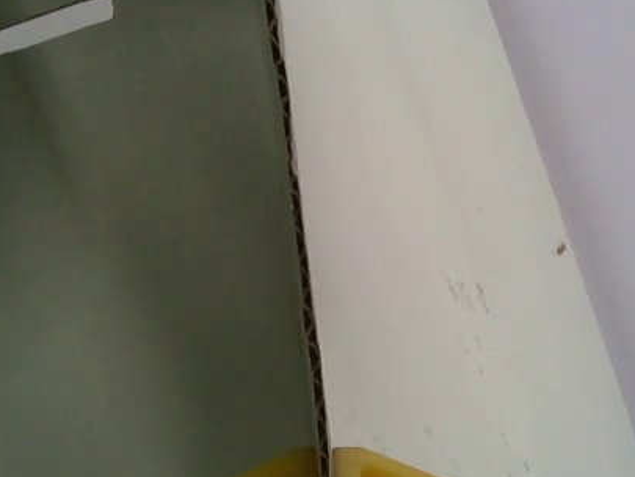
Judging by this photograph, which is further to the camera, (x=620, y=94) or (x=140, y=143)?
(x=620, y=94)

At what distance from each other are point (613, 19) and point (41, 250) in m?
0.360

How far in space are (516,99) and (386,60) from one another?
14.0cm

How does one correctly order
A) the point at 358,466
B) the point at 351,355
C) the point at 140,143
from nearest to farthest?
the point at 358,466
the point at 140,143
the point at 351,355

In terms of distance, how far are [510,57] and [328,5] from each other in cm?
17.7

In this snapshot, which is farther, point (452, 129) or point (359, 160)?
point (452, 129)

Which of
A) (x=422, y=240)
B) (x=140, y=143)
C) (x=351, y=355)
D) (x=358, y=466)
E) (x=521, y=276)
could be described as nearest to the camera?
(x=358, y=466)

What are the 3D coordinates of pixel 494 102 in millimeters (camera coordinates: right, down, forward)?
(123, -94, 426)

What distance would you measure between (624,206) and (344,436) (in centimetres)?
26.7

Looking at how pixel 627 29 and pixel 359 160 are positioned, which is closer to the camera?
pixel 359 160

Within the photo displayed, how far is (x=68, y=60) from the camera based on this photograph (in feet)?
0.572

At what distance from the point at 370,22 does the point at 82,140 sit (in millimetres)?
219

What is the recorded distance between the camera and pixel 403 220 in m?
0.344

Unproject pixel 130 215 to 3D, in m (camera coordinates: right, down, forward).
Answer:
(-0.051, -0.006, 0.167)

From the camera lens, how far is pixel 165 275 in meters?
0.164

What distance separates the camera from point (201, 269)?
162 millimetres

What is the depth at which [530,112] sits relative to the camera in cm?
44.7

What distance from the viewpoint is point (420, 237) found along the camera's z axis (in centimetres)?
35.3

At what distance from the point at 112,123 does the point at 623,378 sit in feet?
1.525

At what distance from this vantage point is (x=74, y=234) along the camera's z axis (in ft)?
0.561

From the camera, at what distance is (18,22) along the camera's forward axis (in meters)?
0.178

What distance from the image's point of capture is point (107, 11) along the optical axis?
0.174 metres

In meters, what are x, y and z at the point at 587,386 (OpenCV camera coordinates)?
(0.207, 0.114, 0.469)
